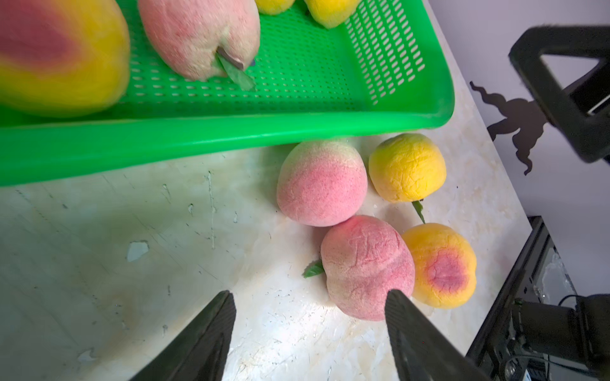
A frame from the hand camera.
1. quick depth q: does the larger pink peach at (367, 261) need to go farther from the cam or closer to the cam to get to the bright green perforated plastic basket at (359, 78)?
farther
2. Is the blushed yellow-orange peach at (441, 250) past the 400mm mark from the gripper's fingertips when measured in a straight line? (yes/no)
no
3. Quick one: is the bright green perforated plastic basket at (359, 78) right or left of the gripper in the frame?
right
4. The bright green perforated plastic basket at (359, 78) doesn't move. Which direction in the frame, up or down, does the larger pink peach at (367, 261) have to travel to reach it?
up
5. State whether the larger pink peach at (367, 261) appears to the right or left of the fingertips in the image.
right
